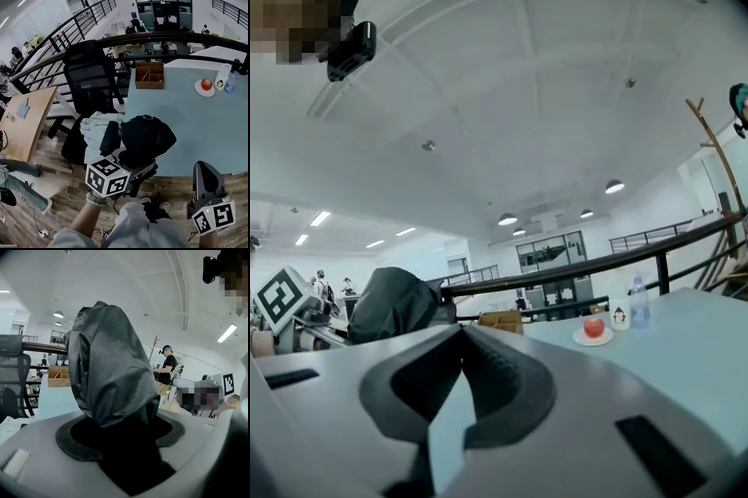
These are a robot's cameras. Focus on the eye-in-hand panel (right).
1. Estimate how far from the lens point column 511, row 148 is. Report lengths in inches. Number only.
125.5
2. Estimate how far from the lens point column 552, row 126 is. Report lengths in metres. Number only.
2.792
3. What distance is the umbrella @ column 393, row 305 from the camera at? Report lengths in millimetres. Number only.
172
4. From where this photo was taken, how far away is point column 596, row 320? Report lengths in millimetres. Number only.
574
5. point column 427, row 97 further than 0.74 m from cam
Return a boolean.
true
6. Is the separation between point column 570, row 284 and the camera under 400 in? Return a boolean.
true
